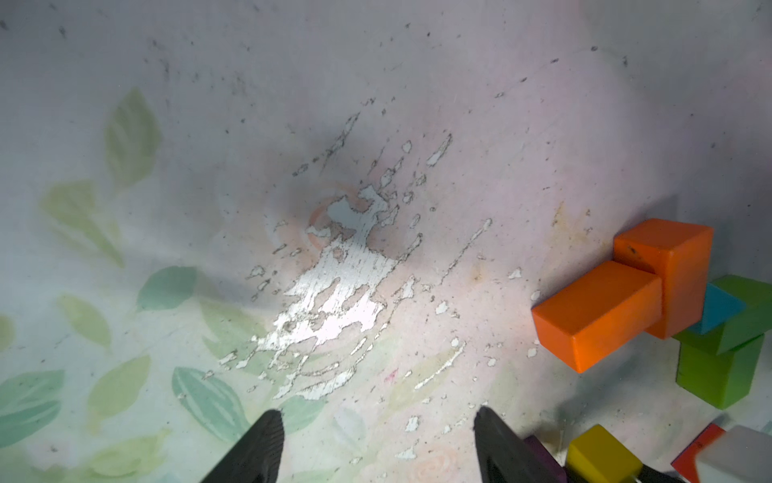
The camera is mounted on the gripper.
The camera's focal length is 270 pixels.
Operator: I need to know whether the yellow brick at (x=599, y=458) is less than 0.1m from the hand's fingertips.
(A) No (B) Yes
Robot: (A) No
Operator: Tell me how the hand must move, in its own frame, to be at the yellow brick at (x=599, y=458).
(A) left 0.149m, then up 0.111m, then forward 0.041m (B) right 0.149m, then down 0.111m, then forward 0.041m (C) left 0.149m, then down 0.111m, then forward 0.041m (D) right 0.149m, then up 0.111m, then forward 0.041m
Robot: (B) right 0.149m, then down 0.111m, then forward 0.041m
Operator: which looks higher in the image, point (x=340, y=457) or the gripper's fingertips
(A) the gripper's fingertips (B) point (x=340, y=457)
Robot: (A) the gripper's fingertips
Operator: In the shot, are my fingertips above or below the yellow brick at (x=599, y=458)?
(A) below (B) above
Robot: (B) above
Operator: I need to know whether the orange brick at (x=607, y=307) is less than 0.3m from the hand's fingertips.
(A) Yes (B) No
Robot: (A) Yes
